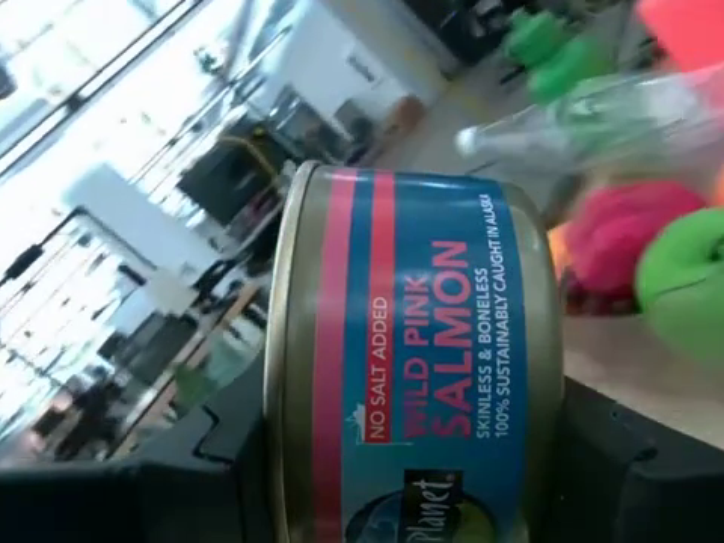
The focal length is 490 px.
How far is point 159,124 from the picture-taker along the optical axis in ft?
12.652

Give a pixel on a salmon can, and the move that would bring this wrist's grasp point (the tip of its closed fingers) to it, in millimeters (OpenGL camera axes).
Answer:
(412, 355), offset (1, 8, 38)

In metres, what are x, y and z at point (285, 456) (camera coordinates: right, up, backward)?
(-0.011, -0.027, -0.071)

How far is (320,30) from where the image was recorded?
433.5 cm

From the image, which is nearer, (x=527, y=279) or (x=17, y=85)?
(x=527, y=279)

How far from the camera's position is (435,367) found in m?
0.071

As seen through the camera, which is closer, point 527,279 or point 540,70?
point 527,279

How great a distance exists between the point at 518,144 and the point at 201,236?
3.654 m

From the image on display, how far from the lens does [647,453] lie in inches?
2.39

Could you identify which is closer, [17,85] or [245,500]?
[245,500]

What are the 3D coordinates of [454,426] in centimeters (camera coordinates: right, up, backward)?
(1.3, -2.2, -7.1)

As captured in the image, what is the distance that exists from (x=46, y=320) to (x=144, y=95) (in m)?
1.893

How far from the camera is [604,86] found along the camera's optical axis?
1.503ft

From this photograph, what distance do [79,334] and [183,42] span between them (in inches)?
96.70

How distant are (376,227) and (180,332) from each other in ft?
11.242

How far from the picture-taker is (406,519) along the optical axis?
75 millimetres

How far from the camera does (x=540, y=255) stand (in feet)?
0.261

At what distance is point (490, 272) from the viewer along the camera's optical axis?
7.7 cm
